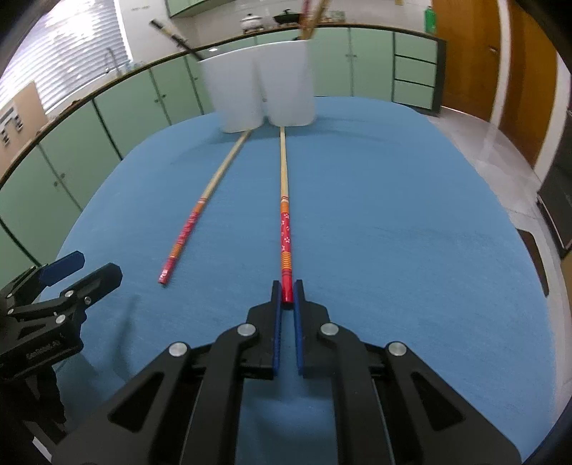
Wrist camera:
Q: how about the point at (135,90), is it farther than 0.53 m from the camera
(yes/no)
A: Yes.
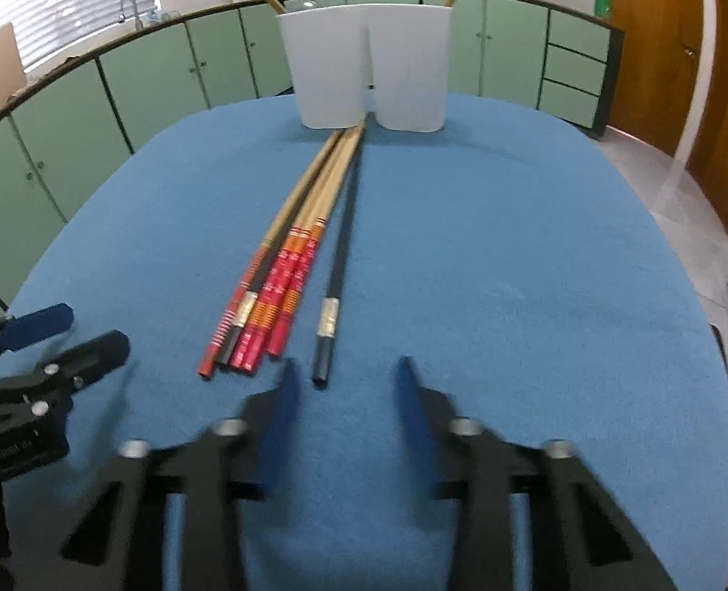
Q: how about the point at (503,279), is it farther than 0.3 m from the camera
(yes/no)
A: No.
